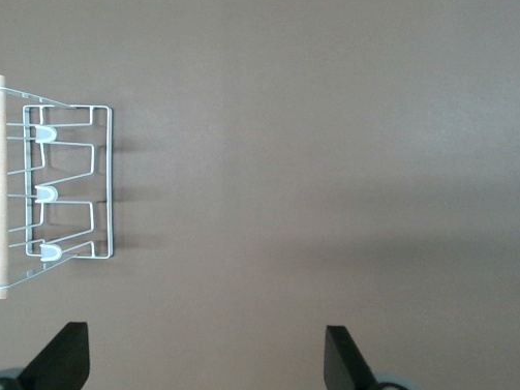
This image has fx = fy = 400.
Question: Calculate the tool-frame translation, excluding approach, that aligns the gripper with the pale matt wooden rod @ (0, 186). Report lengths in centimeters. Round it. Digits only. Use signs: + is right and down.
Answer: -25, -5

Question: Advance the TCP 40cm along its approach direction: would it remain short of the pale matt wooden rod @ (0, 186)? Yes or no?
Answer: No.

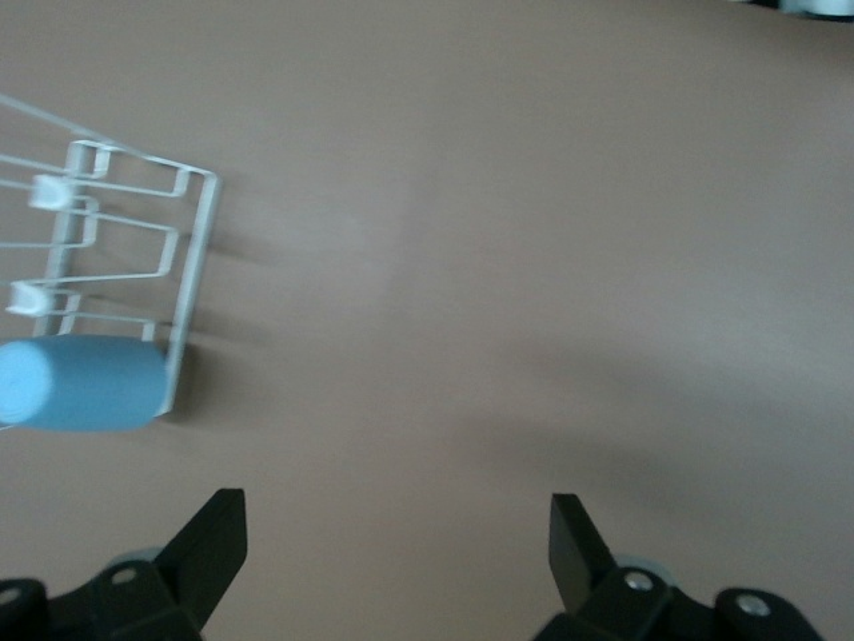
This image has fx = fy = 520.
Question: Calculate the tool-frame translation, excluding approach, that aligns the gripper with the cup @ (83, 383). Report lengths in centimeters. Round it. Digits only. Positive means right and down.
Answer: -22, -1

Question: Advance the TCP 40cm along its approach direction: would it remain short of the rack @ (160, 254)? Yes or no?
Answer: No.

